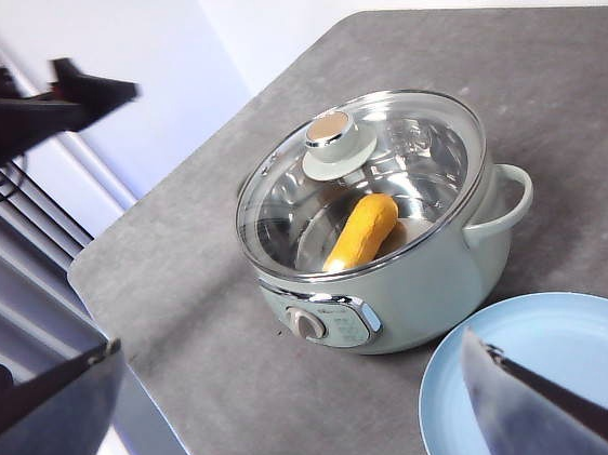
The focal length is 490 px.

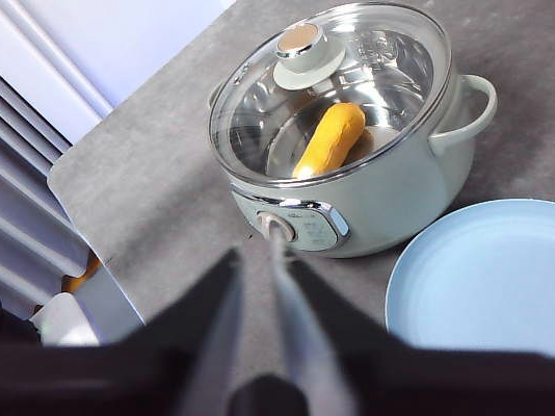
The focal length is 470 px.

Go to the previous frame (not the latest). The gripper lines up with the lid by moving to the right.
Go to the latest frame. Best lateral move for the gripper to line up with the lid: right.
